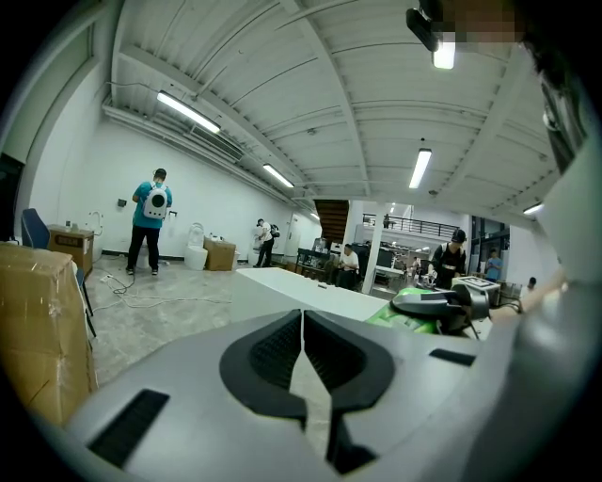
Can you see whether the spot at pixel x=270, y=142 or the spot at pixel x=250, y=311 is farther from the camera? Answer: The spot at pixel x=270, y=142, it's more distant.
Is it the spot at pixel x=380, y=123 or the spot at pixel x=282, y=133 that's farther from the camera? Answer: The spot at pixel x=282, y=133, by depth.
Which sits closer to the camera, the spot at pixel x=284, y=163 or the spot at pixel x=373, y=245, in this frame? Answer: It's the spot at pixel x=284, y=163.
